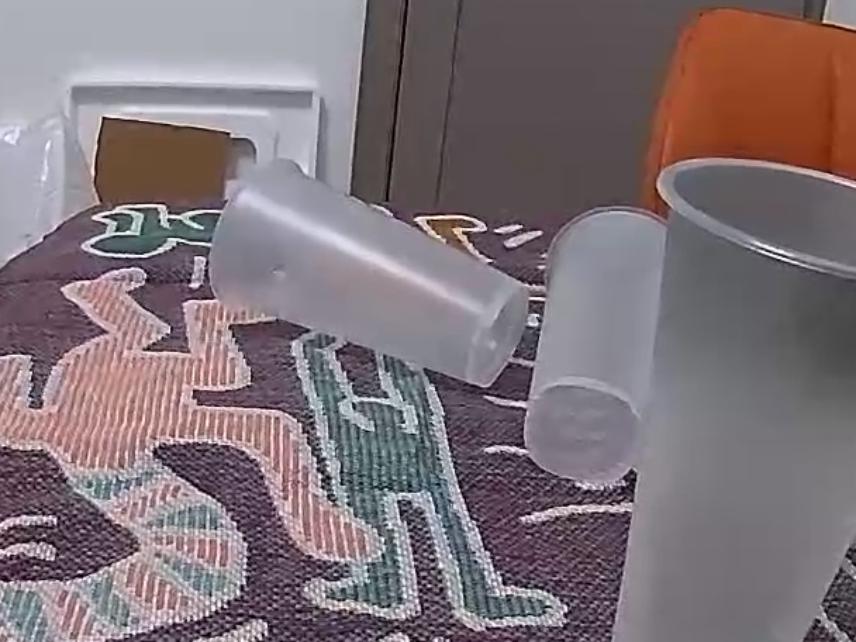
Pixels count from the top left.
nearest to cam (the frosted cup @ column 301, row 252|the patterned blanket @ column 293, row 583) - the patterned blanket
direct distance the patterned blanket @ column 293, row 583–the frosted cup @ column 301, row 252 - 7.7 inches
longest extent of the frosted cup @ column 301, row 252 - 6.2 inches
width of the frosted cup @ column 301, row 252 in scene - 2.5 inches
